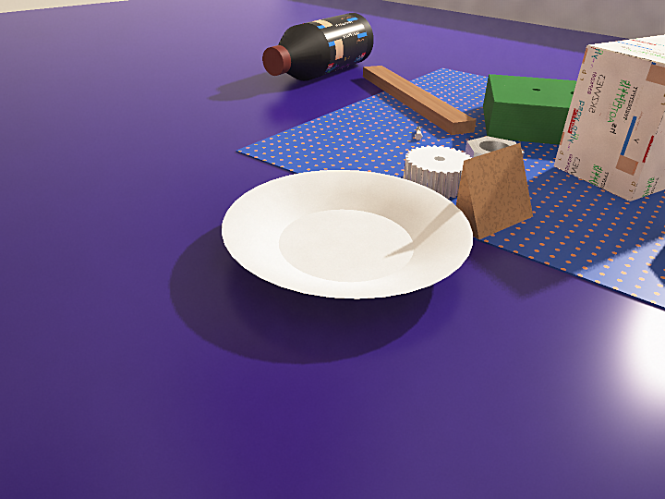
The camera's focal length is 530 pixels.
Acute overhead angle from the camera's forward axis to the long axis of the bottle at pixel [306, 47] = 34 deg
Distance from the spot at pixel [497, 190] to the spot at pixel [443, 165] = 0.05 metres
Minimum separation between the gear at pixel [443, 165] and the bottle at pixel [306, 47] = 0.23 metres
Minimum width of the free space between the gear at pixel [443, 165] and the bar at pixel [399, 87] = 0.08 metres
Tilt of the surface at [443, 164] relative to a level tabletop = 6 deg
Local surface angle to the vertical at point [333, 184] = 66 deg
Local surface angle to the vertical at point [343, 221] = 90 deg
